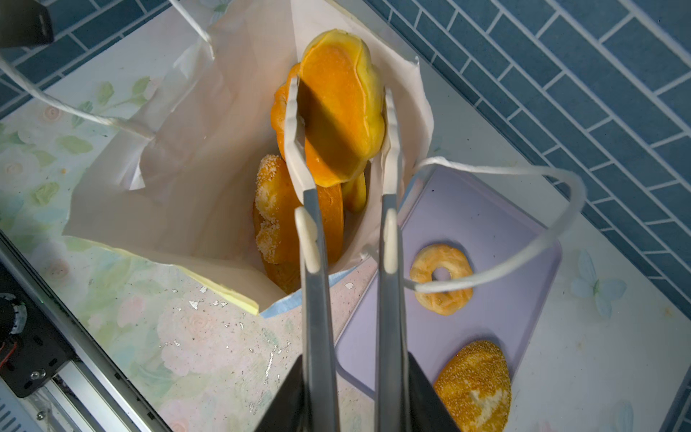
The camera is separated from point 636,21 by 10.9 in.
The segment joining point 636,21 and point 629,69 has a length of 2.0 in.
Between point 164,49 and point 286,73, the more distant from the lens is point 164,49.
Along the camera's viewing axis, point 111,391 is 13.4 in out.
Of point 505,329 and point 629,69, the one sitting further away is point 505,329.
Seen from the camera, point 632,246 lies at a depth of 17.8 in.
Between point 632,246 and point 111,391, the distance is 35.1 in.
